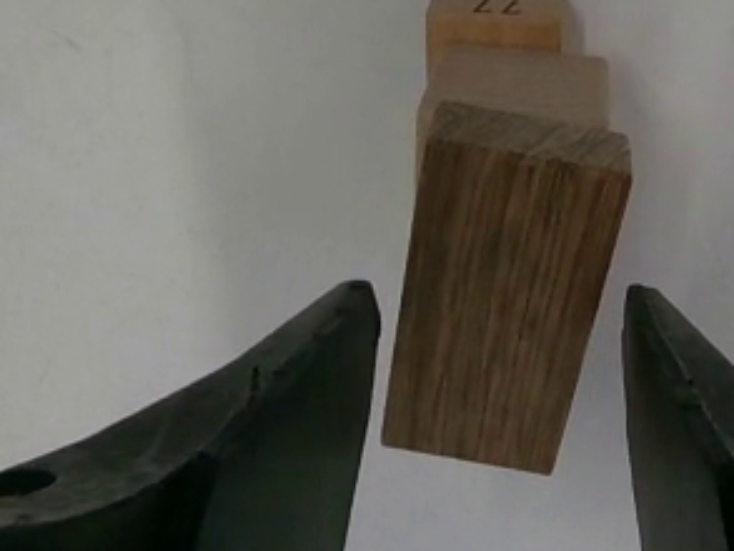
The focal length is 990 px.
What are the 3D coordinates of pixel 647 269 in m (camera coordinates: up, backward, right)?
(0.001, -0.208, 0.061)

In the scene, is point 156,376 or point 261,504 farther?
point 156,376

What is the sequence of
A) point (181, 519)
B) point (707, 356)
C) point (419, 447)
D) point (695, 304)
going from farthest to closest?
point (695, 304), point (419, 447), point (707, 356), point (181, 519)

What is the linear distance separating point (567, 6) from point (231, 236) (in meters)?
0.091

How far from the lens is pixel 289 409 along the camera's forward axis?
0.106 meters

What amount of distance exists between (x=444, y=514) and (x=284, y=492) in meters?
0.165

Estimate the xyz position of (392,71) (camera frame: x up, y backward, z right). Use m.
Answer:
(0.040, -0.193, 0.005)

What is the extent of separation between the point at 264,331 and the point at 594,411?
0.080 metres

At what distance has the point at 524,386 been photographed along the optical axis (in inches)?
6.19

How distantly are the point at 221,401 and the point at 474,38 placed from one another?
0.095m

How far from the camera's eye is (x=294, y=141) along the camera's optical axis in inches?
8.16

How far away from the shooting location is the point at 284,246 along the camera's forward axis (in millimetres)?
223

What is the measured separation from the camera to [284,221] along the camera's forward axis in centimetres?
21.9

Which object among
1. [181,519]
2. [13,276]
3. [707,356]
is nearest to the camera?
[181,519]

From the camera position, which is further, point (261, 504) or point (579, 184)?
point (579, 184)

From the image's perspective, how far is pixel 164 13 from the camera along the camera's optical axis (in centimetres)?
19.7

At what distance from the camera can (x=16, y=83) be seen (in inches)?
8.39

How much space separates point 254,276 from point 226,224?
0.047ft

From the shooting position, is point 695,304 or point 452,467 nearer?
point 695,304

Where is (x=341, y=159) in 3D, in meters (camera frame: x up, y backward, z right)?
(0.024, -0.207, -0.005)

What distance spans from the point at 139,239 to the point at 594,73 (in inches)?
4.51

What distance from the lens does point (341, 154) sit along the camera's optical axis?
20.7cm

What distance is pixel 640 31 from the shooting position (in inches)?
6.99
